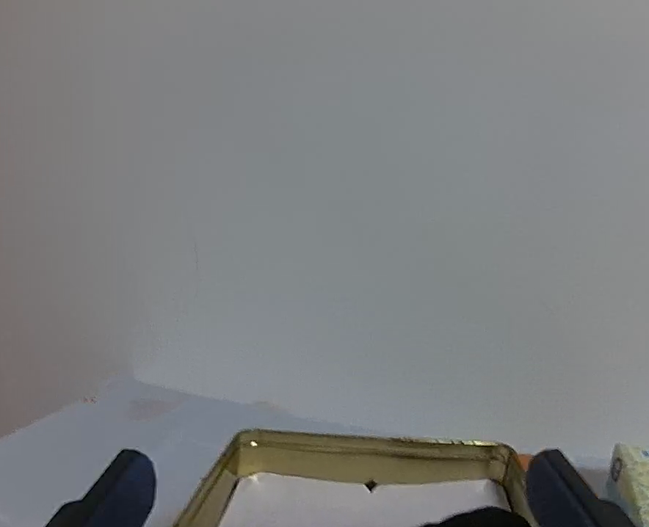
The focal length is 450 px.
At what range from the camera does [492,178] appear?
339 mm

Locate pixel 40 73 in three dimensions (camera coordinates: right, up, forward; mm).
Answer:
(-390, 277, 493)

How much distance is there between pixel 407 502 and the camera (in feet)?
0.869

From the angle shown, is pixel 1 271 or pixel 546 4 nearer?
pixel 546 4

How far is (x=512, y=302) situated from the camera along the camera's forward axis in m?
0.345

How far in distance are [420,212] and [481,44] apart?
0.154 m

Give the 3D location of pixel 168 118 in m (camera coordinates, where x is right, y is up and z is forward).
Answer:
(-0.161, 0.154, 0.434)

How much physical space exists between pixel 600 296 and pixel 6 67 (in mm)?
814

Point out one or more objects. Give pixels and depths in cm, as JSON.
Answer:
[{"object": "gold tray", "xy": [194, 507], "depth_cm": 20.5}]

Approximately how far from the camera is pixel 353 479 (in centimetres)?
28.8

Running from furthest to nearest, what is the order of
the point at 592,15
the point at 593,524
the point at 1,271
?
the point at 1,271
the point at 592,15
the point at 593,524

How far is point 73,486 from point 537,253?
16.06 inches

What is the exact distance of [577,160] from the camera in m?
0.312

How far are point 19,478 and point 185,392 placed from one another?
0.224 m

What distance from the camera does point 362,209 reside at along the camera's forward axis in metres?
0.380

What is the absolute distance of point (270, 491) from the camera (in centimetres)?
27.7

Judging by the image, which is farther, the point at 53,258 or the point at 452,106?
the point at 53,258

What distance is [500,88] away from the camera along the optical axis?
325 millimetres
